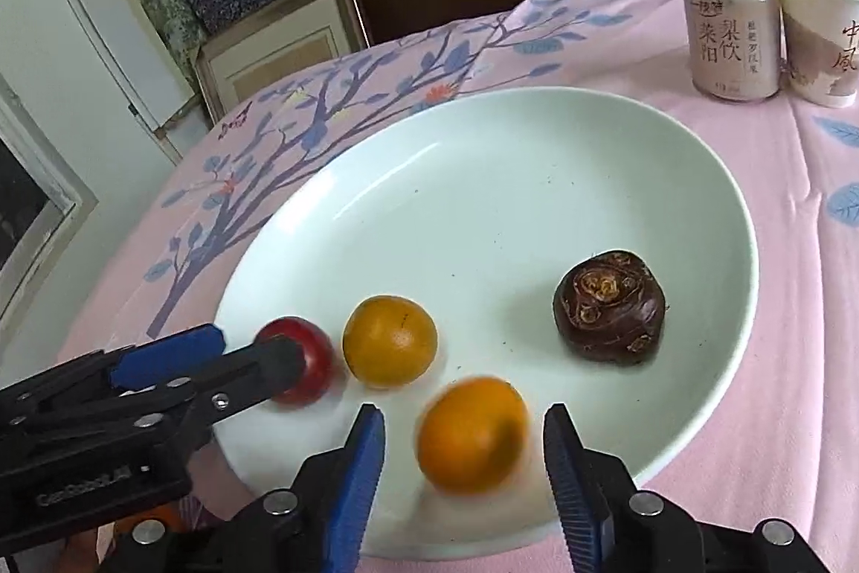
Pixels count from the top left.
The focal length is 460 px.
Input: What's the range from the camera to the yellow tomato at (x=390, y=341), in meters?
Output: 0.169
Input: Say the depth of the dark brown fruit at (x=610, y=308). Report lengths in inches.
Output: 6.1
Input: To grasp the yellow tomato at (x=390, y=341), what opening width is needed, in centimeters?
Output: 3.8
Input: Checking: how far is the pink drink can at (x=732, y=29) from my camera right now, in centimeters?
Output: 20.0
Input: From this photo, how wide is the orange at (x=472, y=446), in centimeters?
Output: 3.6
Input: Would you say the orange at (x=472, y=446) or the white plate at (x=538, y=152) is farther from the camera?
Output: white plate
